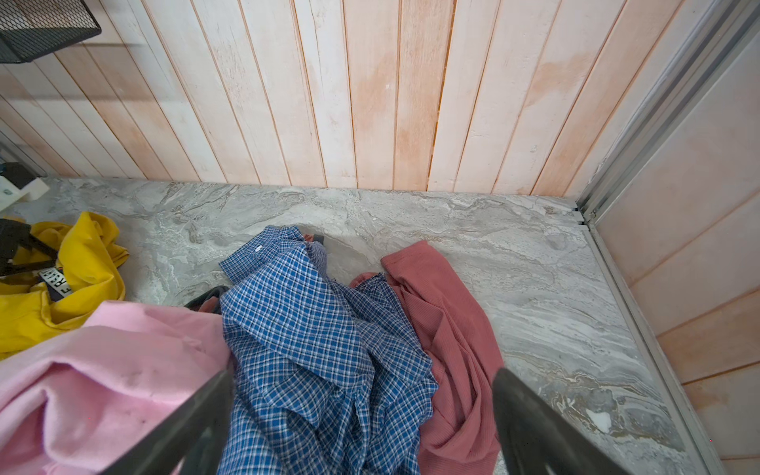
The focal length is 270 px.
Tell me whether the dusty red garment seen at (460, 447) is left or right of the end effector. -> right
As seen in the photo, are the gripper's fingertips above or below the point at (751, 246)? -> below
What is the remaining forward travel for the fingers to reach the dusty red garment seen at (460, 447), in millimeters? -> 66 millimeters
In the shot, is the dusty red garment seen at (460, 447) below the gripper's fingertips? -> yes
